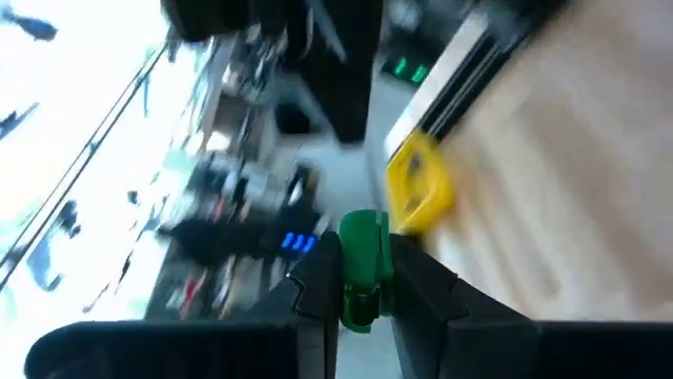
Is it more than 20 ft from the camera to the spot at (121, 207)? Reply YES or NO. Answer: NO
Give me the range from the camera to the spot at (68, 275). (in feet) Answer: 11.3 ft
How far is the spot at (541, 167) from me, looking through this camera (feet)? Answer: 1.4 ft
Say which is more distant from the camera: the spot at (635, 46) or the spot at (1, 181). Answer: the spot at (1, 181)
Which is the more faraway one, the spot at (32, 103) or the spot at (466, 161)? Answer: the spot at (32, 103)
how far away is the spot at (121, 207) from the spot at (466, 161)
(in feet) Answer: 13.4 ft
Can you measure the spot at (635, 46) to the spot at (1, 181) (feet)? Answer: 14.9 ft
